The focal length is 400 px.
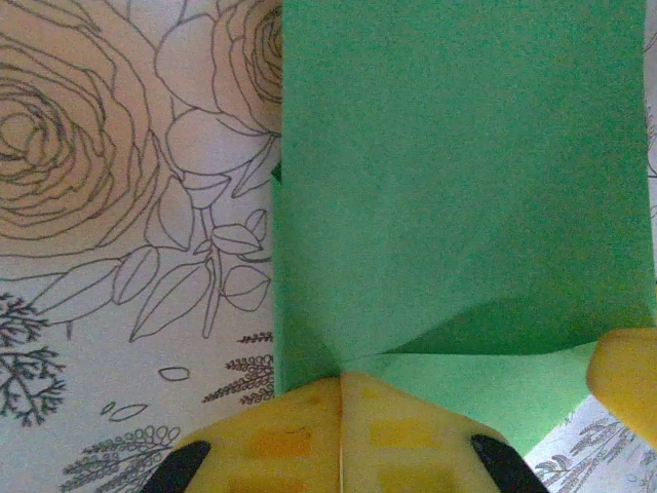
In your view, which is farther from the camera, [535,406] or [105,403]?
[535,406]

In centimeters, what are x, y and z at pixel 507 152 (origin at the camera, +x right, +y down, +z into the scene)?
(4.1, -2.2, 9.4)

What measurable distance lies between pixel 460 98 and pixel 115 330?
8.0 centimetres

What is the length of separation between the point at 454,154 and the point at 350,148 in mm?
26

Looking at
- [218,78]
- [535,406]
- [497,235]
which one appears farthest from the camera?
[535,406]

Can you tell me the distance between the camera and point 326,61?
70mm

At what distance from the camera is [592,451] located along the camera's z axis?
0.548 ft

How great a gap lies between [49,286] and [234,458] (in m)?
0.04

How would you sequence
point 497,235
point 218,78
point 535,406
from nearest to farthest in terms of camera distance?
point 218,78 → point 497,235 → point 535,406

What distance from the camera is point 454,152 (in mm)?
87

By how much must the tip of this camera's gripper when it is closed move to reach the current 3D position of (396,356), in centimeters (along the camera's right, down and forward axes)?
(1.4, -0.8, 0.2)

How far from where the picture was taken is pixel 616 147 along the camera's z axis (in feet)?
0.37

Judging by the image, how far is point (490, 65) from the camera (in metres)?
0.09

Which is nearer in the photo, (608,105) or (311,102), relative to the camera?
(311,102)

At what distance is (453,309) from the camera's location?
9.9cm

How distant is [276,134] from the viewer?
0.07 m

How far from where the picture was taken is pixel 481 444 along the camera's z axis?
6.1 cm

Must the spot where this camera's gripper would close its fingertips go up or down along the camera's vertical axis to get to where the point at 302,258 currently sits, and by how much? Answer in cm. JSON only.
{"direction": "up", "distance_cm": 3.2}

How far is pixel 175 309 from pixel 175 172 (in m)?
0.02

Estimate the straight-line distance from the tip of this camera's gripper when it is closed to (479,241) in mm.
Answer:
49

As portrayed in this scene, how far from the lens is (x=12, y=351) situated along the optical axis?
0.202 ft

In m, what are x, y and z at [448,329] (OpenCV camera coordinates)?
(0.029, 0.020, 0.100)

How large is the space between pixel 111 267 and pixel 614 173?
5.15 inches

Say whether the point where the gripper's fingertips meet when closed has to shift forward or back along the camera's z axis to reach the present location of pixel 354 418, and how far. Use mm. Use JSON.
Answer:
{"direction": "back", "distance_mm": 24}

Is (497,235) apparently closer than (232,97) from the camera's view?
No

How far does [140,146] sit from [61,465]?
2.26 inches

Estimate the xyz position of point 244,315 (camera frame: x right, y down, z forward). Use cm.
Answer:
(-1.7, 1.3, 7.8)
